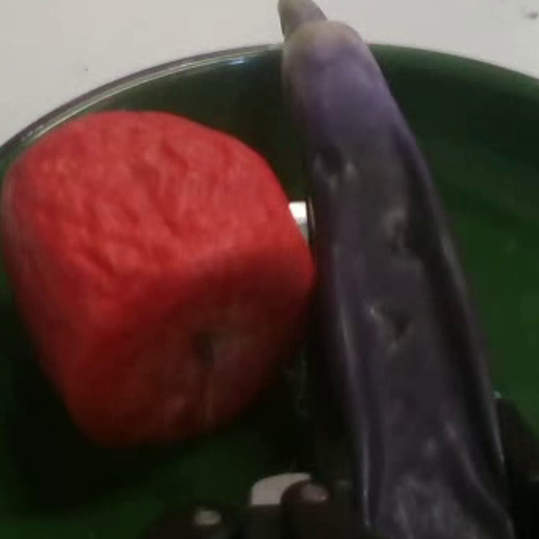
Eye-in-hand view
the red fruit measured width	6.2 cm
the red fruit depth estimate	18.9 cm
